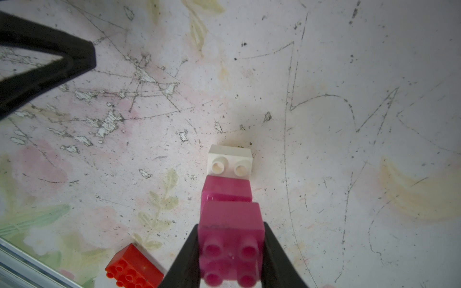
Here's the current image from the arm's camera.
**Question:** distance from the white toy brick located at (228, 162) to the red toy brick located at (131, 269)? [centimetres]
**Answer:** Approx. 19.5 centimeters

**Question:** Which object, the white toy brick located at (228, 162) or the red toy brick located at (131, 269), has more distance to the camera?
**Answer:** The red toy brick

